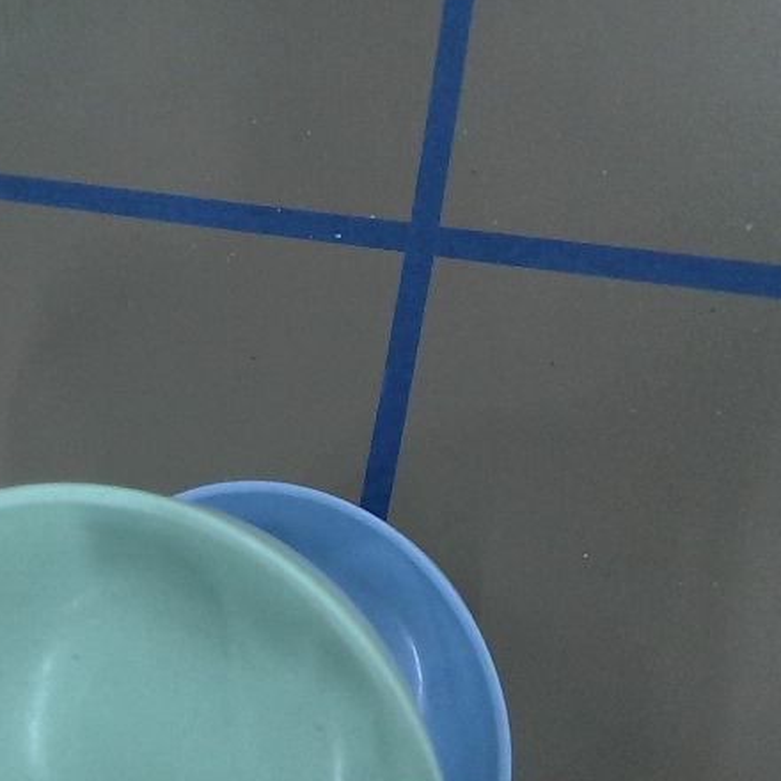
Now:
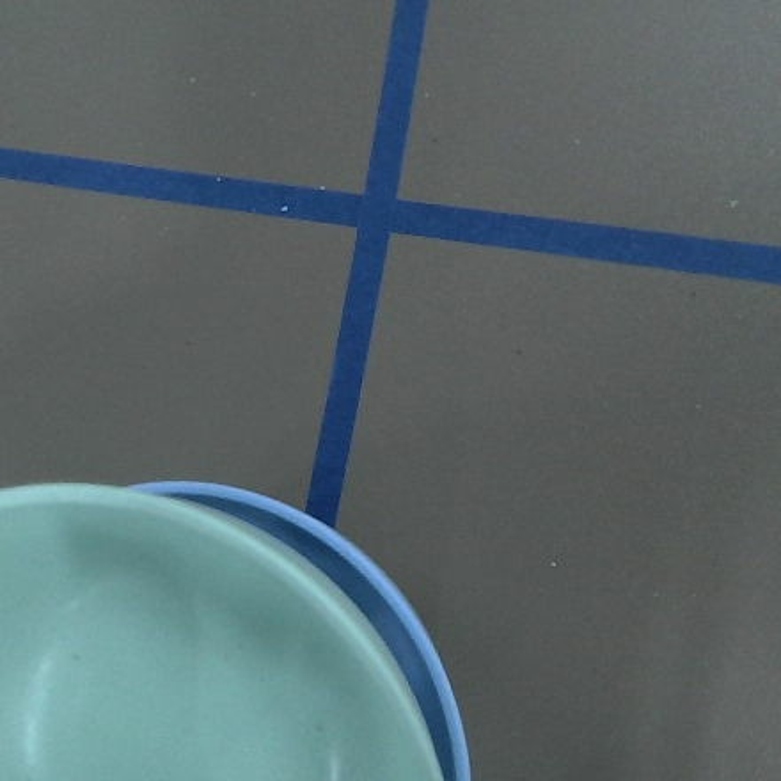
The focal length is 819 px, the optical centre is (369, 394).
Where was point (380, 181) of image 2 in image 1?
[425, 211]
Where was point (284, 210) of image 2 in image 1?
[338, 237]
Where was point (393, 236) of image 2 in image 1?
[437, 260]
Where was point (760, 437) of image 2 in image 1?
[775, 440]
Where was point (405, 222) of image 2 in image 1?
[448, 247]
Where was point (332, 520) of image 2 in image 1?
[384, 515]
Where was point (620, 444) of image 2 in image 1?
[646, 447]
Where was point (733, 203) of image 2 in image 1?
[749, 226]
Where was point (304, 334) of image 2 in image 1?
[357, 349]
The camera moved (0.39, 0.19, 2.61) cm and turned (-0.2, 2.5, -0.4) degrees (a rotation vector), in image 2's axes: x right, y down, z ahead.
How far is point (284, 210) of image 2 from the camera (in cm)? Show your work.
In image 1: (338, 237)
Lens distortion: small
Corrected for the turn = (338, 237) rotated by (0.2, -2.5, 0.4) degrees = (303, 233)
Shift in y = 233 − 210 = 23 px
Pixels from centre = 233 − 394 = -161 px
Depth = (focal length × move down − pixels from centre × move ahead) ÷ shift = (819 × 0.19 − (-161) × 2.61) ÷ 23 = (155.61 − (-420.21)) ÷ 23 = 575.82 ÷ 23 = 25.0 cm
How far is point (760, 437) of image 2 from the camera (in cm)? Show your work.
In image 1: (775, 440)
Lens distortion: small
Corrected for the turn = (775, 440) rotated by (0.2, -2.5, 0.4) degrees = (731, 439)
Shift in x = 731 − 760 = -29 px
Pixels from centre = 731 − 369 = 362 px
Depth = (focal length × move right − pixels from centre × move ahead) ÷ shift = (819 × 0.39 − 362 × 2.61) ÷ (-29) = (319.41 − 944.82) ÷ (-29) = -625.41 ÷ (-29) = 21.6 cm
